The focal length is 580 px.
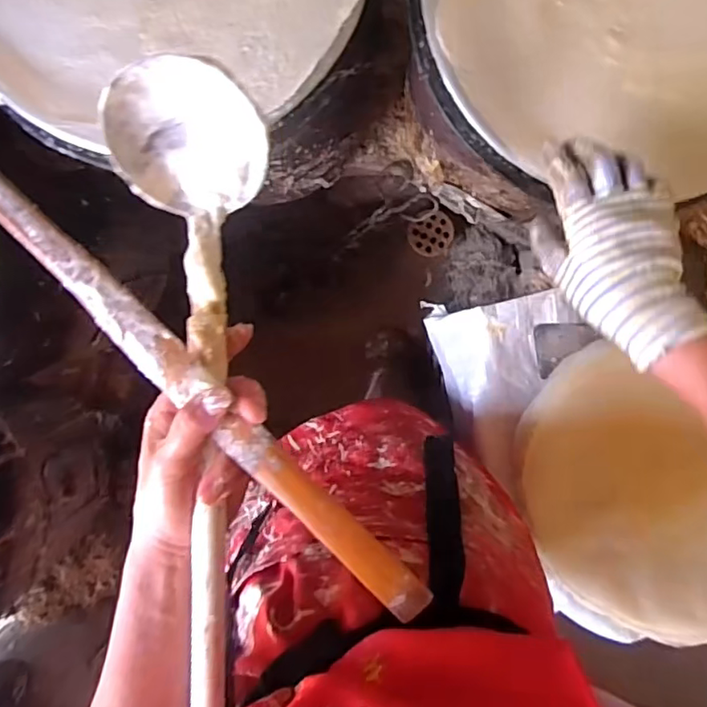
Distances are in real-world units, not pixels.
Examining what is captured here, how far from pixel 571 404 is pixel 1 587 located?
0.83 metres

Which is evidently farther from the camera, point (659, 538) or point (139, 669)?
point (659, 538)

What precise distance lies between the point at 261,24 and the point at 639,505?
66.0 centimetres

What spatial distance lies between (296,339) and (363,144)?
0.56 meters

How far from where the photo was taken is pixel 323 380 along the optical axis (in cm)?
142.9

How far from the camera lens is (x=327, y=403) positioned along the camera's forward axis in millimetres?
1430

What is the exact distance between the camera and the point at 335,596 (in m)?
0.45

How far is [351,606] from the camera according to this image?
1.404 feet

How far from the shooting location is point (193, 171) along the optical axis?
1.200ft

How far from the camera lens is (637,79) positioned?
47.9 centimetres

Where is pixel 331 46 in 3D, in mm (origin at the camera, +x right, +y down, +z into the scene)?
(-19, -265, 489)

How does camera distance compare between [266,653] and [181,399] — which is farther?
[266,653]

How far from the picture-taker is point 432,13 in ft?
1.57

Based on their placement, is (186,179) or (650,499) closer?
(186,179)

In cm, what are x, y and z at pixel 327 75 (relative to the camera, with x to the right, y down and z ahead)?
(-2.2, -24.4, 50.0)

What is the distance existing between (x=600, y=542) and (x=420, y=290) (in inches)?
30.51

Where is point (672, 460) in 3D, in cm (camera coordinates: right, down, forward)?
(36.7, 12.2, 66.2)

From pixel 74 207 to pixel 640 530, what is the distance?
2.646ft

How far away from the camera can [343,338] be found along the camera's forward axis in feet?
4.68

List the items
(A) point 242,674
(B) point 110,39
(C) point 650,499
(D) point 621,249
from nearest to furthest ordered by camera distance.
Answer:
1. (D) point 621,249
2. (A) point 242,674
3. (B) point 110,39
4. (C) point 650,499

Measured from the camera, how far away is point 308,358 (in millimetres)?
1419

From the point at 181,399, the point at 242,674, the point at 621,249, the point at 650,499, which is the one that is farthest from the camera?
the point at 650,499

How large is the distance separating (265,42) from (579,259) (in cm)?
32.3
